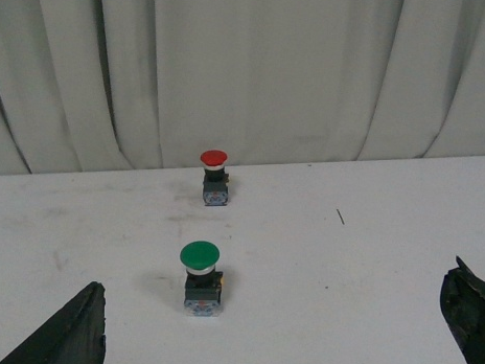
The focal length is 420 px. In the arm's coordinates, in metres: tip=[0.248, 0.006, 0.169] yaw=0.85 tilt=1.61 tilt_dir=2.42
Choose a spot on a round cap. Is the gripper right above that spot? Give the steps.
Round cap: pixel (199, 255)
Going straight down, the gripper lands: below the image
Gap right in the image ≈ -0.039 m
Gap up in the image ≈ 0.248 m
Image right, in the arm's axes = (cos(yaw), sin(yaw)) = (cos(0.85), sin(0.85)) = (0.660, 0.751)
Image up, in the arm's axes = (-sin(yaw), cos(yaw)) = (-0.751, 0.660)
Move = gap right · image right + gap up · image up = -0.039 · (0.660, 0.751) + 0.248 · (-0.751, 0.660) = (-0.212, 0.134) m
Goal = tip + move = (0.248, 0.006) + (-0.212, 0.134) = (0.036, 0.140) m
Distance to move = √((-0.212)² + 0.134²) = 0.251 m
Lined up (within 0.02 m)? 0.251 ≥ 0.02, so no
